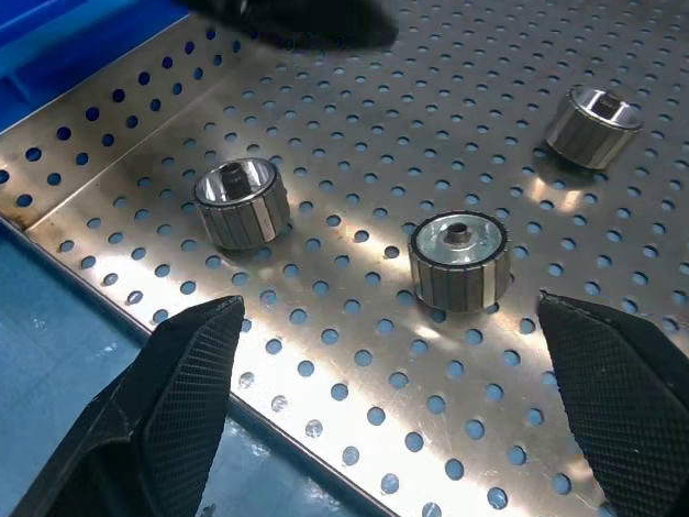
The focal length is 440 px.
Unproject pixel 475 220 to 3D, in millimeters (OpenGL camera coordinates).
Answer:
(52, 15, -175)

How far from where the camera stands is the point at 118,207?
0.21 m

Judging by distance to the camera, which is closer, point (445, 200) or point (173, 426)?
point (173, 426)

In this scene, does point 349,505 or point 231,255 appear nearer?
point 349,505

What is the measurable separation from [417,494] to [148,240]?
15.5cm

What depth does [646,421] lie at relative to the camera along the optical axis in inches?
2.62

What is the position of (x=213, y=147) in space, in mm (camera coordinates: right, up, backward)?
(-70, 59, -234)

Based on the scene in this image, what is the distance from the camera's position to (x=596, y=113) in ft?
0.71

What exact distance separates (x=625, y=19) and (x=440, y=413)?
317 mm

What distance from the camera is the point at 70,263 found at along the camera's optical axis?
0.19 m

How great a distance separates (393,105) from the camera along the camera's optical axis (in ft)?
0.83

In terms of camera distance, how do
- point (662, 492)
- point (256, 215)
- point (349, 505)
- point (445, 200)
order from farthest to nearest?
point (445, 200) → point (256, 215) → point (349, 505) → point (662, 492)

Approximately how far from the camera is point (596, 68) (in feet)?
0.89

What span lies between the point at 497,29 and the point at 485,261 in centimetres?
22.0

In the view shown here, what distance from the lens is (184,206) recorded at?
0.702 feet

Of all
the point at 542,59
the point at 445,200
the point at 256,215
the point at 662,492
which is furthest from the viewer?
the point at 542,59

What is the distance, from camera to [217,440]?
0.280 feet

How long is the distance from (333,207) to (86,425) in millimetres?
162

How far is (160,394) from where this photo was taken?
64mm

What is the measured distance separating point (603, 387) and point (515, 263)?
0.12m

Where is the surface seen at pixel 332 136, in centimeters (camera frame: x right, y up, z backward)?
(-0.6, 6.7, -24.1)

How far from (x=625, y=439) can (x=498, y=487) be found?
90 mm

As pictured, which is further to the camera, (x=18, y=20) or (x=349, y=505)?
(x=18, y=20)
